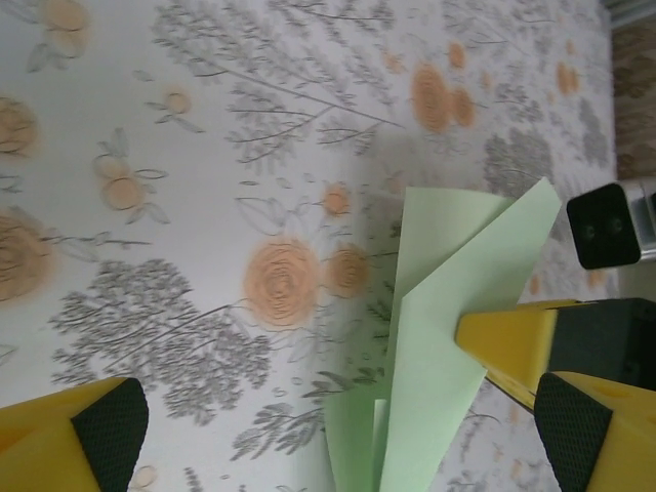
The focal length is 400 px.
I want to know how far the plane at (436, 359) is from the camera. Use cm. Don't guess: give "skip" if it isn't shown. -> 18.1 centimeters
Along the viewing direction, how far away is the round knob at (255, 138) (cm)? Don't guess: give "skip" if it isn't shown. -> skip
